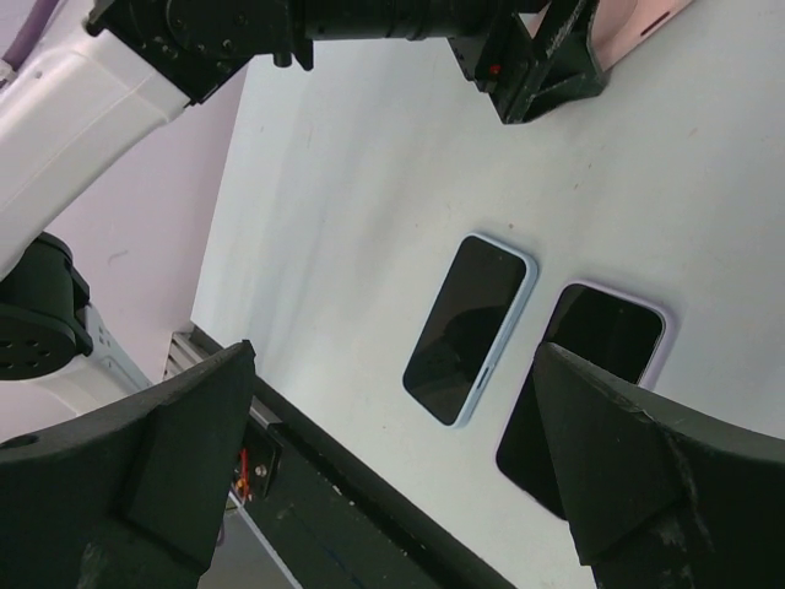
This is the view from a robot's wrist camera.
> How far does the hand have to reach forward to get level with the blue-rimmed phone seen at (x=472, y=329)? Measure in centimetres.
Approx. 13.7cm.
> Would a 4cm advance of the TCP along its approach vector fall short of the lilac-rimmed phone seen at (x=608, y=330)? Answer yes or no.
Yes.
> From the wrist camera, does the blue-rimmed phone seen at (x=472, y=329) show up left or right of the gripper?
Right.
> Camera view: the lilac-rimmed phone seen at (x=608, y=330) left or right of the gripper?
Right.
